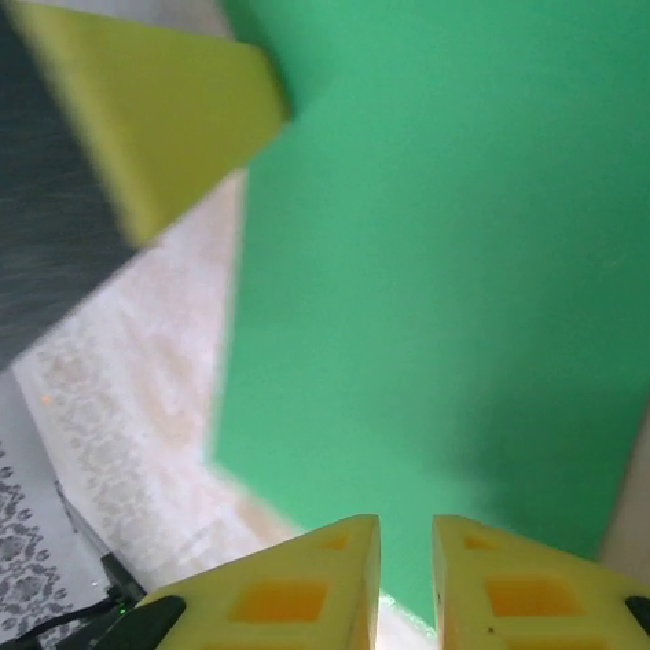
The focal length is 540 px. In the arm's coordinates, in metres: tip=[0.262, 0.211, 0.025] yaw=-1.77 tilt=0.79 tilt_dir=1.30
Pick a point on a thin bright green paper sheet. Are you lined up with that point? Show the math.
Thin bright green paper sheet: at (481, 188)
Where the gripper would land if it went straight down: (471, 493)
Gap right in the image ≈ 0.000 m
Gap up in the image ≈ 0.057 m
Image right, in the arm's axes = (cos(yaw), sin(yaw)) = (cos(-1.77), sin(-1.77)) = (-0.198, -0.980)
Image up, in the arm's axes = (-sin(yaw), cos(yaw)) = (0.980, -0.198)
Move = gap right · image right + gap up · image up = 0.000 · (-0.198, -0.980) + 0.057 · (0.980, -0.198) = (0.056, -0.011) m
New position = tip + move = (0.262, 0.211) + (0.056, -0.011) = (0.318, 0.200) m
Distance to move = √(0.056² + (-0.011)²) = 0.057 m
Lined up (within 0.02 m)? 0.057 ≥ 0.02, so no
